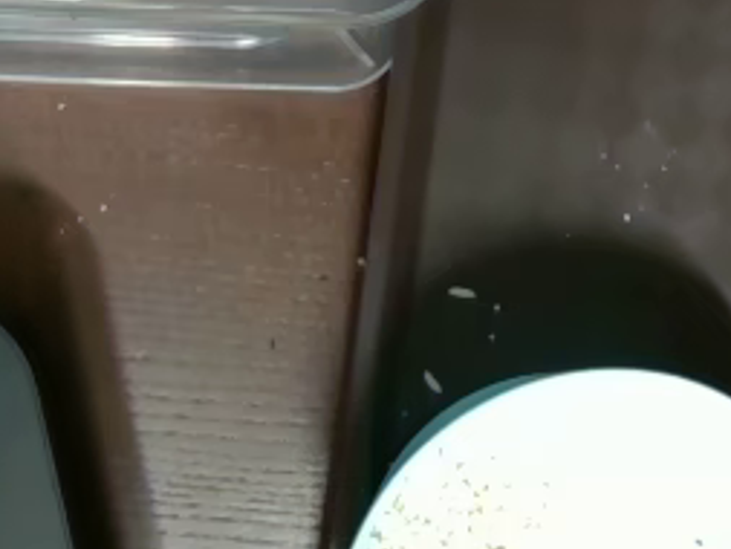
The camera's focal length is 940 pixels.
Next, the distance between the surface at [163, 495] and the surface at [287, 325]. Use mm. Reply in plain English. It comes to 56 mm.
Next, the distance between the surface at [206, 65] and the surface at [391, 65]. Use mm. Reply in plain English. It comes to 45 mm.
Next, the distance between the surface at [452, 478] and the surface at [631, 203]. Use mm. Reply in plain English. It comes to 86 mm.
